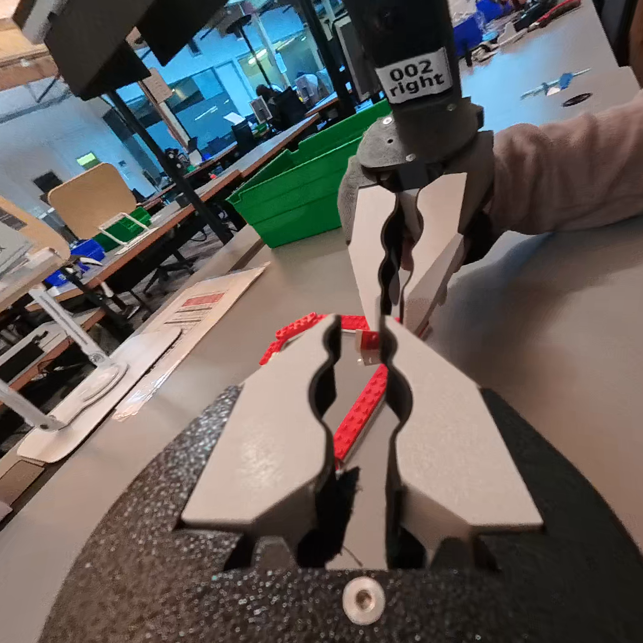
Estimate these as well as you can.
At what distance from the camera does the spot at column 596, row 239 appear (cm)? Around 26cm.
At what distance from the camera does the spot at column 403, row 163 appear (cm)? Around 21cm.
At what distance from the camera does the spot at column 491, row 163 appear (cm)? Around 19cm.
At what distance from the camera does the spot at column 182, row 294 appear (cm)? Around 71cm.
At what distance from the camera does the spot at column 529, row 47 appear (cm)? Around 99cm.
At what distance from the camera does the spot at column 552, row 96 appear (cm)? Around 57cm.
